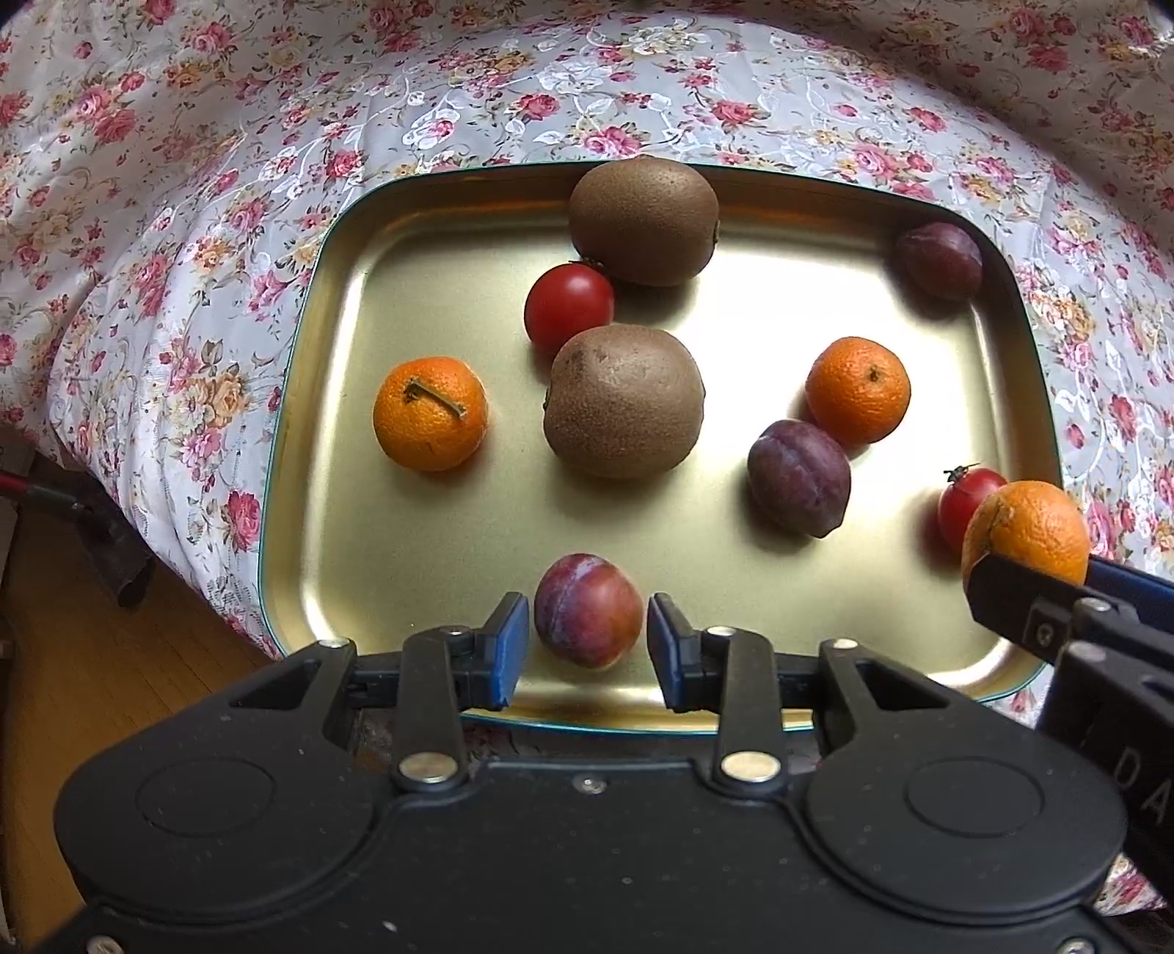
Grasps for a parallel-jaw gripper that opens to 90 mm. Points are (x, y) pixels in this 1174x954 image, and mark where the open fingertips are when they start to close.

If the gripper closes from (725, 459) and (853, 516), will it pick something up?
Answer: Yes

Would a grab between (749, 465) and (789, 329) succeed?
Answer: No

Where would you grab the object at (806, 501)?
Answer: [[741, 413], [842, 558]]

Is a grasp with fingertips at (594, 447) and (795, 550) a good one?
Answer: No

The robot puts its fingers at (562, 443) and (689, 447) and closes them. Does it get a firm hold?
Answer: No

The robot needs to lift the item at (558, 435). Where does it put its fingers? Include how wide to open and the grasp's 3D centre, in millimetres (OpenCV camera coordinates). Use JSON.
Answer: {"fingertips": [[522, 414], [728, 412]], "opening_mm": 75, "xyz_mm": [12, -24, 196]}

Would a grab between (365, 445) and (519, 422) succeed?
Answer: Yes

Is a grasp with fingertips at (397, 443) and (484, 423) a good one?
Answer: No

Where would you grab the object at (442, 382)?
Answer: [[383, 485], [497, 364]]

